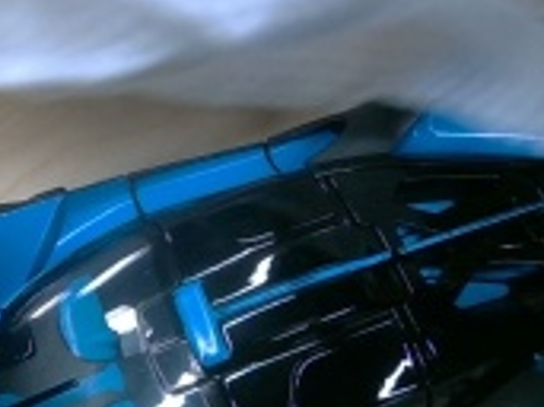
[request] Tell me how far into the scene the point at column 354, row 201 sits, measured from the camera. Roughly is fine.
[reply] 10 cm
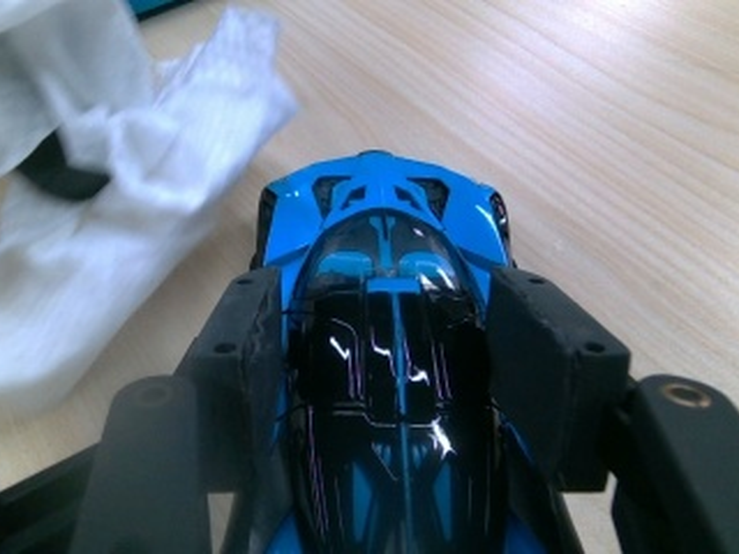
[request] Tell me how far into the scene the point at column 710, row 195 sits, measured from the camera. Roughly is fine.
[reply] 18 cm
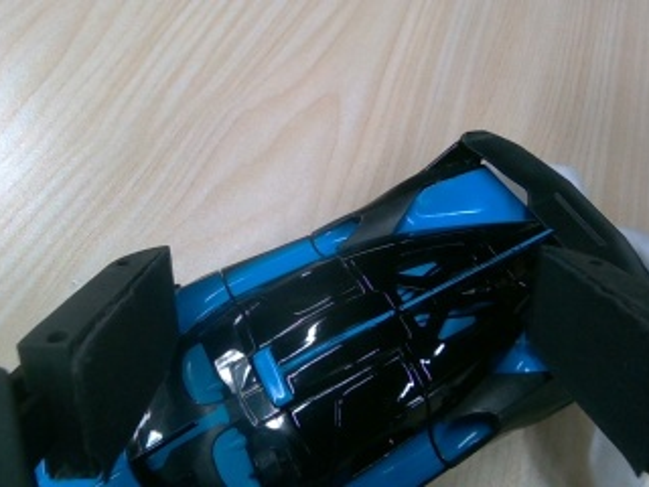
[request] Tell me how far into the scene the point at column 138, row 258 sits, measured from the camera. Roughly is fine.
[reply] 8 cm
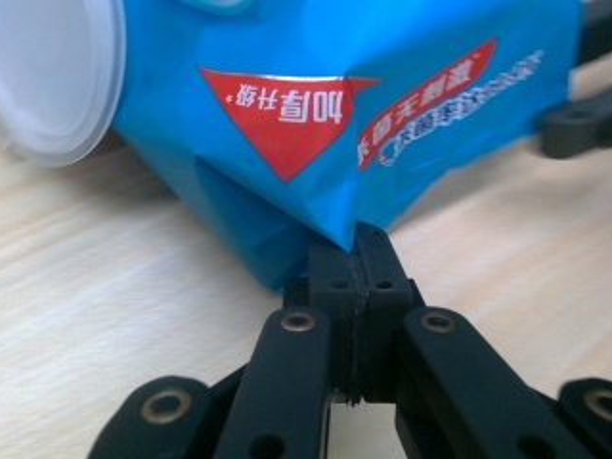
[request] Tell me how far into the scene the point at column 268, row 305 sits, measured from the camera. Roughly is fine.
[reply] 13 cm
